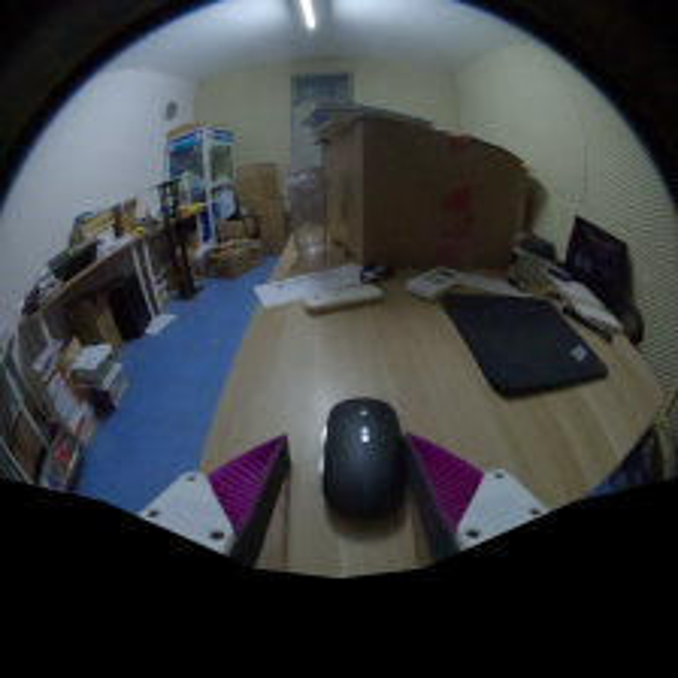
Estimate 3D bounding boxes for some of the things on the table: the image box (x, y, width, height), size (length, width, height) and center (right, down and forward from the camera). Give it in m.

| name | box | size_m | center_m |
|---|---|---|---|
| black computer mouse | [321, 400, 85, 118] | [0.074, 0.051, 0.043] | [0.015, 0.083, 0.163] |

